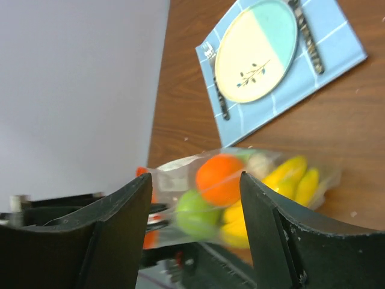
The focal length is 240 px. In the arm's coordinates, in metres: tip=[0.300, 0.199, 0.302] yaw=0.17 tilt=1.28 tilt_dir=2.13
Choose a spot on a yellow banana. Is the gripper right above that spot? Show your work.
Yellow banana: pixel (291, 174)
Going straight down, the gripper lands at: (363, 188)
Gap right in the picture: about -0.059 m
Gap up in the picture: about 0.018 m
Picture right, in the arm's axes = (cos(yaw), sin(yaw)) = (cos(0.17), sin(0.17)) = (0.986, 0.169)
Picture up, in the arm's axes = (-sin(yaw), cos(yaw)) = (-0.169, 0.986)
Move = gap right * picture right + gap up * picture up = -0.059 * (0.986, 0.169) + 0.018 * (-0.169, 0.986) = (-0.061, 0.008) m
Target = tip + move = (0.300, 0.199) + (-0.061, 0.008) = (0.239, 0.207) m
Distance to move = sqrt((-0.061)^2 + 0.008^2) = 0.062 m
Lined up (within 0.02 m)? 0.062 >= 0.02, so no
